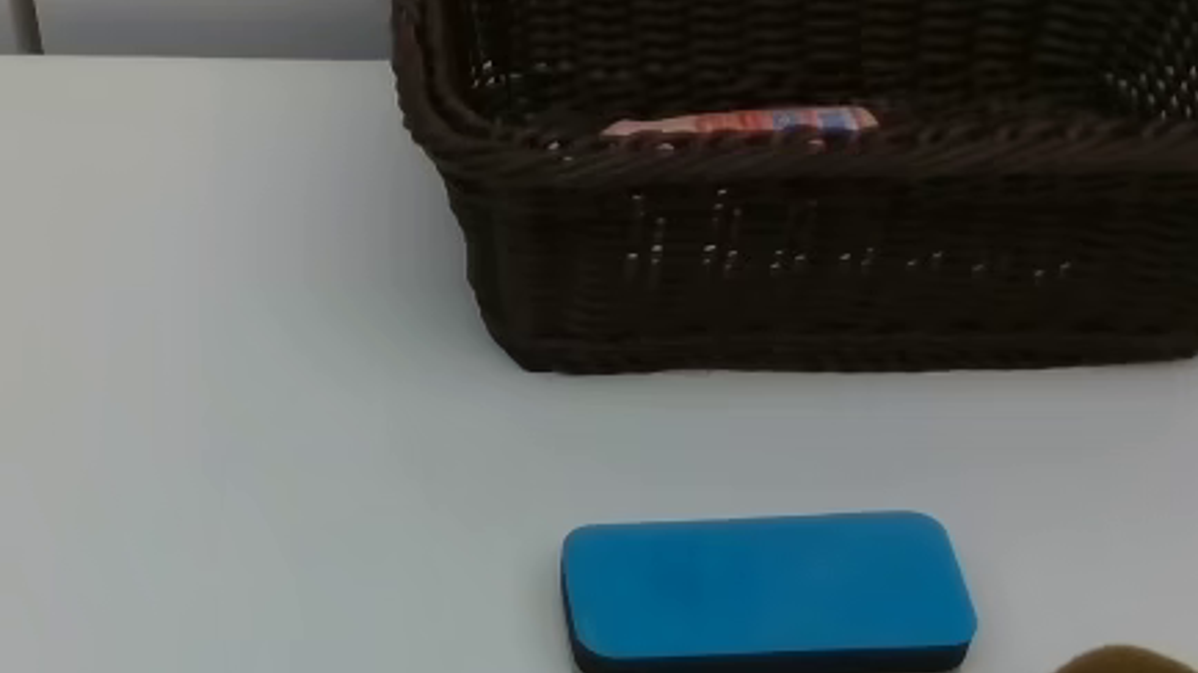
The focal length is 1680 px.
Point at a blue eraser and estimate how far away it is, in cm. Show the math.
Location: (837, 594)
Endpoints: (568, 607), (968, 592)
Size in pixels = √((968 − 568)² + (607 − 592)²) = 400 px
Actual size ≈ 11.1 cm
Distance = focal length × actual size / size in pixels = 1680 × 11.1 / 400 = 46.6 cm
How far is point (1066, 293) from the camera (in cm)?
51.6
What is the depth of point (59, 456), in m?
0.525
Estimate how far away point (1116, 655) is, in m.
0.426
